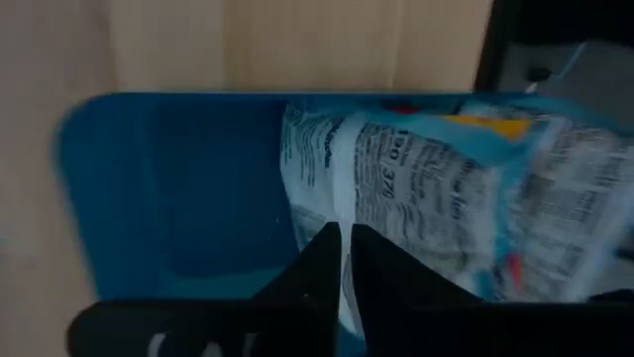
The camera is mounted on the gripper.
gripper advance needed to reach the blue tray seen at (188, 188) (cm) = 6.1
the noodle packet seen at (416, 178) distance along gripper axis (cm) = 0.9
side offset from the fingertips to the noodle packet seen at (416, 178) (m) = right: 0.024
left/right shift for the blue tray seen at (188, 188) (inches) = left: 3.1
